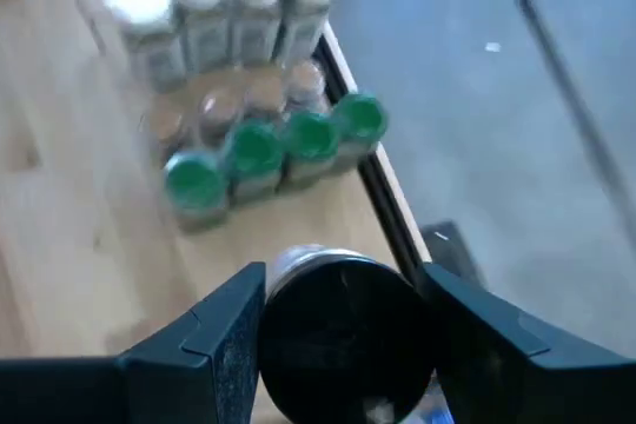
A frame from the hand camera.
Please report the distance between the fingertips and the black-lidded jar at (343, 332). [centimetres] No need to be exact. Leave out the unit.
2
